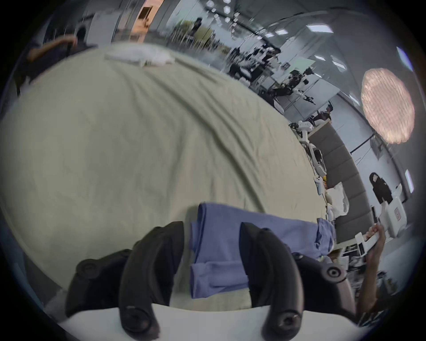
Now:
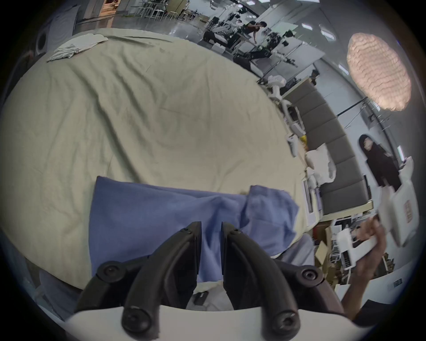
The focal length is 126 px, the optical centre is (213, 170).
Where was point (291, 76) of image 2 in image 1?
[309, 113]
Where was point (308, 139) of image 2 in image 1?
[327, 178]
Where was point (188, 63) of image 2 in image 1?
[252, 109]
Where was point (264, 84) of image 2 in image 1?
[294, 128]
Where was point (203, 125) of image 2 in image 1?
[280, 172]
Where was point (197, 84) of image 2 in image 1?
[266, 134]
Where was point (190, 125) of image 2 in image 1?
[275, 172]
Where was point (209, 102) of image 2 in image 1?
[276, 152]
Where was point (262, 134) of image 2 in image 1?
[303, 178]
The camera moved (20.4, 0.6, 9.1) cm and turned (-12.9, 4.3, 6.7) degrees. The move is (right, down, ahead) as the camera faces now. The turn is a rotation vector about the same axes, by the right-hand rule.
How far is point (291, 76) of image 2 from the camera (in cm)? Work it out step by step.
Same point in image 1: (309, 113)
Lens distortion: too large to triangulate
Depth by eye ≈ 179.6 cm
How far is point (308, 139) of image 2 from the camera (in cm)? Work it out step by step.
Same point in image 1: (327, 178)
Lens distortion: too large to triangulate
Depth by eye ≈ 78.1 cm
